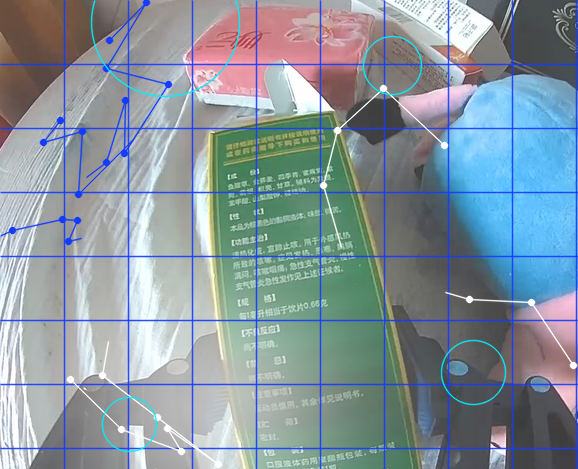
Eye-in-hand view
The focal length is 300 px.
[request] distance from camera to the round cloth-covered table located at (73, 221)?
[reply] 181 mm.
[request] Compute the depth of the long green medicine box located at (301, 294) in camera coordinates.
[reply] 89 mm.
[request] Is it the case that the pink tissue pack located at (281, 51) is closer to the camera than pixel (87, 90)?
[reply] Yep.
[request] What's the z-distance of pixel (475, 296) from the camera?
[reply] 131 mm.
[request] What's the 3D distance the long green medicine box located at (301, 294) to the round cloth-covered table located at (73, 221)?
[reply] 191 mm.
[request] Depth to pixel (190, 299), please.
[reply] 149 mm.
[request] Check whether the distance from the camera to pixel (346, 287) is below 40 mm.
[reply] Nope.
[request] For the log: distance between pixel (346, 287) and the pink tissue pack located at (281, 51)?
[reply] 140 mm.
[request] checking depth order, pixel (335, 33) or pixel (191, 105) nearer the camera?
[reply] Pixel (335, 33).
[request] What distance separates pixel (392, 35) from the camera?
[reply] 189 mm.
